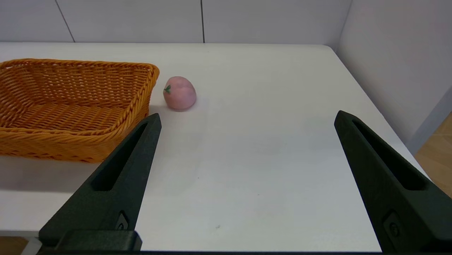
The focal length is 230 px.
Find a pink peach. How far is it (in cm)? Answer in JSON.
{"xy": [179, 92], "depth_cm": 40.4}
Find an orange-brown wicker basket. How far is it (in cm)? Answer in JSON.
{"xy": [72, 106], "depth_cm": 43.2}
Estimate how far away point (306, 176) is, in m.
0.31
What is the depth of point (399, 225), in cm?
7.5
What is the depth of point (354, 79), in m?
0.51
